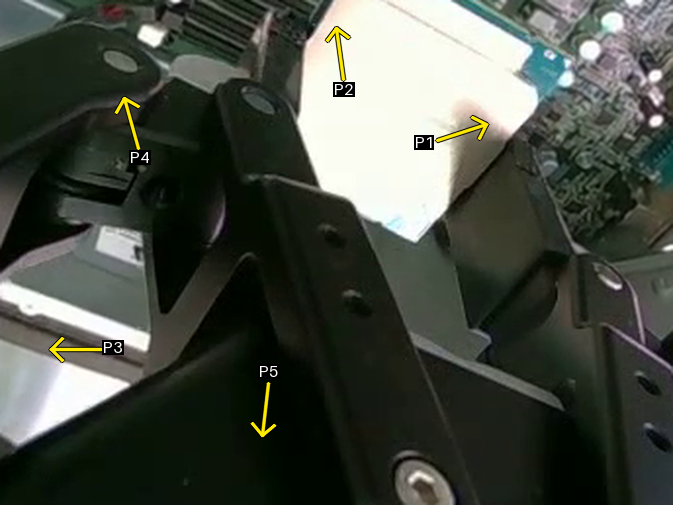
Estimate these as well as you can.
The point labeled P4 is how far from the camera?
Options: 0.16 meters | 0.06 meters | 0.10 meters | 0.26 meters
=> 0.10 meters
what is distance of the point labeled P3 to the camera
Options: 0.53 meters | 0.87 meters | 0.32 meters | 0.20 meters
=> 0.20 meters
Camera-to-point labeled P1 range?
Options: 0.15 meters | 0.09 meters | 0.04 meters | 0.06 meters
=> 0.15 meters
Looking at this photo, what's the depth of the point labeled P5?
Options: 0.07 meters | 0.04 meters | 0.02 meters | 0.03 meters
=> 0.07 meters
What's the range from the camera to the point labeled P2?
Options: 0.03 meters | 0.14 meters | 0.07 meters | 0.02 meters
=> 0.14 meters
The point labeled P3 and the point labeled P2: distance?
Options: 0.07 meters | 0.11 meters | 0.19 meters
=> 0.11 meters
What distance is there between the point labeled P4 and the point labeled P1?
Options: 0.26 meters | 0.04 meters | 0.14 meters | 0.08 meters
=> 0.08 meters
